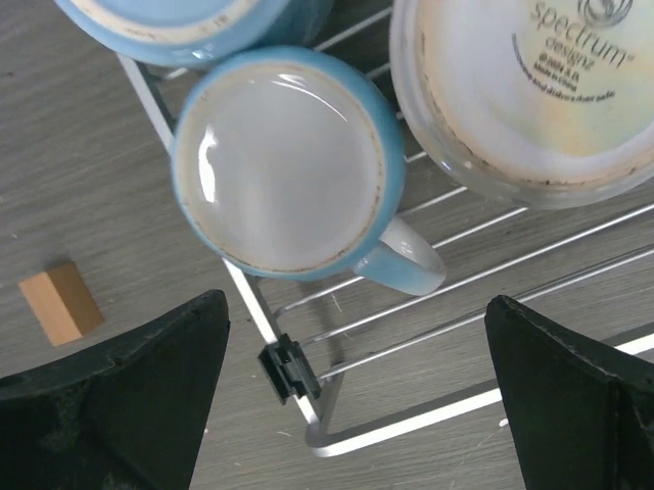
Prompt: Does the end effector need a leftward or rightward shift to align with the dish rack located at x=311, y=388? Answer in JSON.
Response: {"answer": "left"}

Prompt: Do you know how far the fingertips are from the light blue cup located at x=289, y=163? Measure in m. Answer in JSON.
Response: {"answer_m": 0.052}

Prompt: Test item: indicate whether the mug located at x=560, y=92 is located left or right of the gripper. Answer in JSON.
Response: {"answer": "right"}

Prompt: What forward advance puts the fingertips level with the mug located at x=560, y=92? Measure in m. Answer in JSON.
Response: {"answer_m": 0.017}

